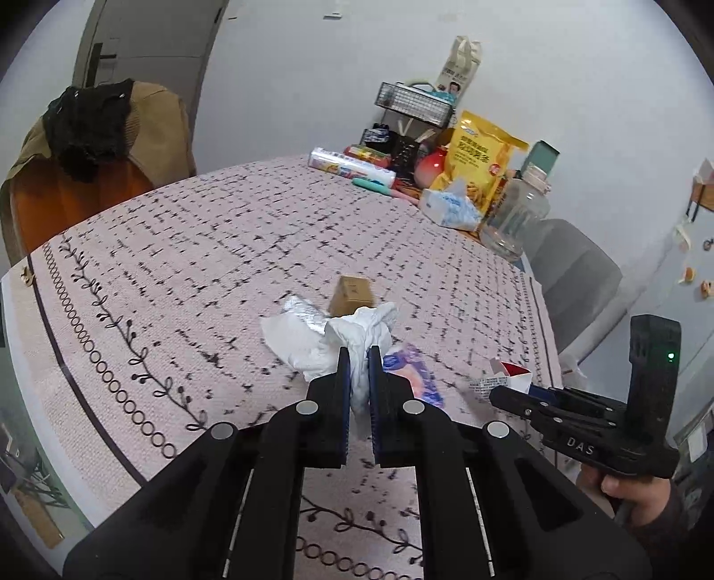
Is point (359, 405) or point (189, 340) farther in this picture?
point (189, 340)

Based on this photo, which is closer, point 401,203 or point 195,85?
point 401,203

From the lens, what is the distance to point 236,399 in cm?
16.8

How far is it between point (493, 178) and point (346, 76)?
0.761 metres

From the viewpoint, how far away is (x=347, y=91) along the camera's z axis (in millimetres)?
942

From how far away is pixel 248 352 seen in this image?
20.1 cm

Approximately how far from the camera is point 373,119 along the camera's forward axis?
967 mm

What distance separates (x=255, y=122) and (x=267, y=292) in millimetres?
1327

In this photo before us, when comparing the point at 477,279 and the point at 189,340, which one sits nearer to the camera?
the point at 189,340

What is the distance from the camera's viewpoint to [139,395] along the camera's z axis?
5.34 inches

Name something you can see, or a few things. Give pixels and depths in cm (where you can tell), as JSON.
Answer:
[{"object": "grey chair", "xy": [576, 277], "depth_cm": 68.2}, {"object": "foil blister pack", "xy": [304, 312], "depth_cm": 21.2}, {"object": "wire rack", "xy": [415, 105]}, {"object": "flat white paper", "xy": [290, 339], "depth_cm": 20.2}, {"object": "crumpled white tissue", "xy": [362, 333], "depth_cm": 13.0}]

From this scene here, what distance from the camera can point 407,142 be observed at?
31.66 inches

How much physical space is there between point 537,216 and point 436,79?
689 mm

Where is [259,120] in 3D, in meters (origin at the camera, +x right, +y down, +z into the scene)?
(-0.498, -0.849, 1.158)

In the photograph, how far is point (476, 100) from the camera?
77.1cm

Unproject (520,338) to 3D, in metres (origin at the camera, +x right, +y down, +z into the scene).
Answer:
(0.242, 0.078, 0.348)

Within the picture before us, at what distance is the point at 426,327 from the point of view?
0.973 feet

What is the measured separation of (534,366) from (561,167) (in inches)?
34.20
